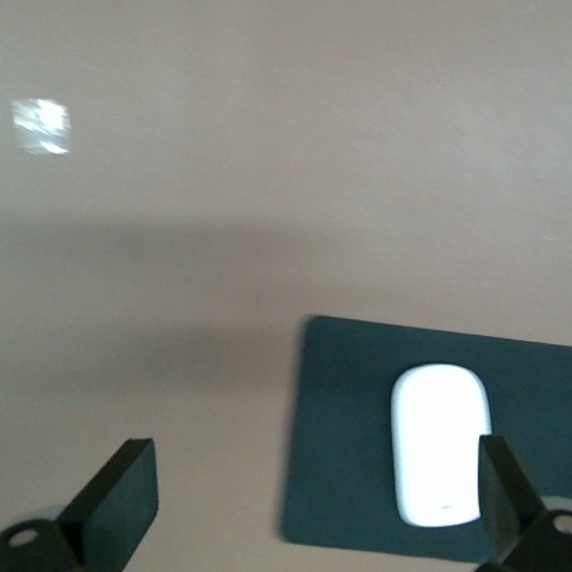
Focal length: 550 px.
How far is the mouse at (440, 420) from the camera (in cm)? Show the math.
Real span ≈ 10.9 cm
Edge pixels: (437, 363), (447, 524)
Span in the image = √((447 - 437)² + (524 - 363)²) = 161 px
Distance = focal length · real span / span in the image = 550 · 10.9 / 161 = 37.2 cm
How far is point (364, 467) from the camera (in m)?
0.38
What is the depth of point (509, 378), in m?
0.37
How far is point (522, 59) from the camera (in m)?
0.35
